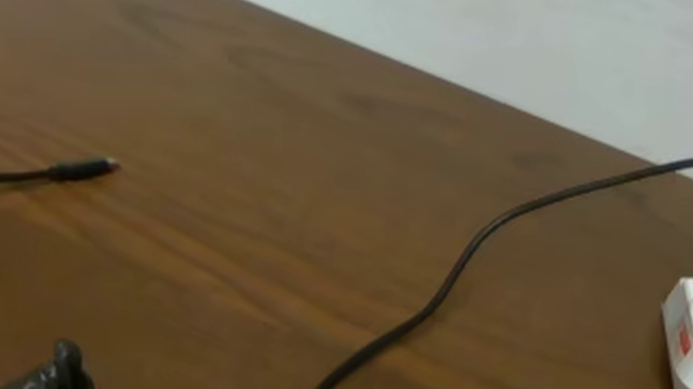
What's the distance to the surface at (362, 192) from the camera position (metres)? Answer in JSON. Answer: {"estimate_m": 0.443}
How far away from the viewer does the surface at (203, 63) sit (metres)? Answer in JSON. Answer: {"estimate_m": 0.531}
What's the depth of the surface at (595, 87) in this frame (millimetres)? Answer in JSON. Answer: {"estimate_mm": 581}
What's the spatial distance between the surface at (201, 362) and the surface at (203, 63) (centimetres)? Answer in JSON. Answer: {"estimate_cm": 28.2}
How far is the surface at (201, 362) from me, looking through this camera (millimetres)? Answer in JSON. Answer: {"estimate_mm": 310}
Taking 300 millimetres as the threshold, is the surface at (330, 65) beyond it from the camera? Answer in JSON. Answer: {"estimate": true}
